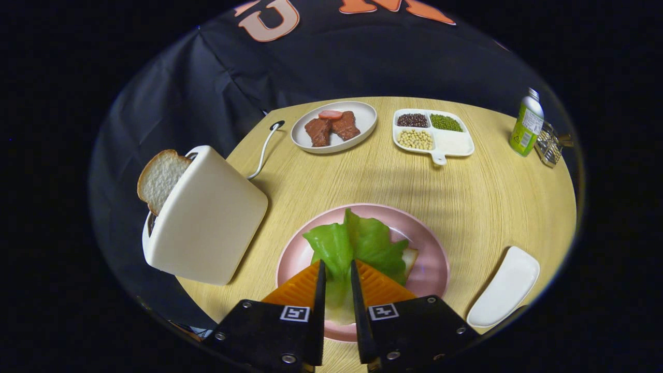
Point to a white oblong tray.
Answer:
[505,287]

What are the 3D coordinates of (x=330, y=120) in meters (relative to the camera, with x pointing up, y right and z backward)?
(0.193, -0.013, -0.362)

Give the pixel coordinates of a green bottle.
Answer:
(527,124)

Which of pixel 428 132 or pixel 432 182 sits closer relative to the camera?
pixel 432 182

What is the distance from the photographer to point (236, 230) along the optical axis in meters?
0.227

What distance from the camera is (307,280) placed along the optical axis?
0.107 m

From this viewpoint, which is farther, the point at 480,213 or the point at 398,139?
the point at 398,139

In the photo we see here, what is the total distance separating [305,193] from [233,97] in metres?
0.864

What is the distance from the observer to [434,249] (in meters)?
0.159

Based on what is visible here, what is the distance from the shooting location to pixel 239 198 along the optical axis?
0.223 metres

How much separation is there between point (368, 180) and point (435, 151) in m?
0.131

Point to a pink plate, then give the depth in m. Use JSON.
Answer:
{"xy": [432, 259], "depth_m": 0.158}

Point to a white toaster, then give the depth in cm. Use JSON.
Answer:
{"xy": [207, 228], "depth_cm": 17.8}

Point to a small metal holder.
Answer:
[548,145]

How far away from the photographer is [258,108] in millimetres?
797

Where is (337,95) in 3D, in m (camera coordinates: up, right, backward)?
(0.483, 0.007, -0.619)

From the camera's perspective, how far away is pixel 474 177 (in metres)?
0.212

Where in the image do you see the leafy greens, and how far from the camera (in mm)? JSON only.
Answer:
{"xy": [362, 241], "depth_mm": 153}

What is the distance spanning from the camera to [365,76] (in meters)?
0.471

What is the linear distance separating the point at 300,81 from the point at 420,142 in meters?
0.673

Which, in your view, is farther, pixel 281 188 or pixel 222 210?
pixel 281 188

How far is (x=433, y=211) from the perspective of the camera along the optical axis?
20.9 centimetres

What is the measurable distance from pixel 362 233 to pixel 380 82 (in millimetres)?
608
